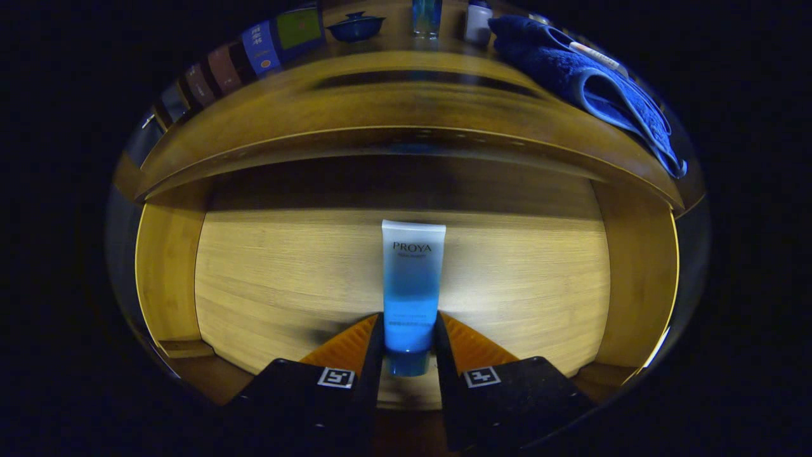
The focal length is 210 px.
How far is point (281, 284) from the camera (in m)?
0.153
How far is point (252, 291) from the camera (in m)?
0.151
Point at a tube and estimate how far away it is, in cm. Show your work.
Position in the image: (411, 285)
Endpoints: (384, 297), (438, 302)
Size in the image = sqrt((438 - 384)^2 + (302 - 297)^2) = 54 px
Real size ≈ 3.5 cm
Distance = focal length * real size / size in the image = 210 * 3.5 / 54 = 13.6 cm
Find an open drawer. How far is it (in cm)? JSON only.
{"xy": [285, 273], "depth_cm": 15.6}
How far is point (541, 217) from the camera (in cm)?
16.5
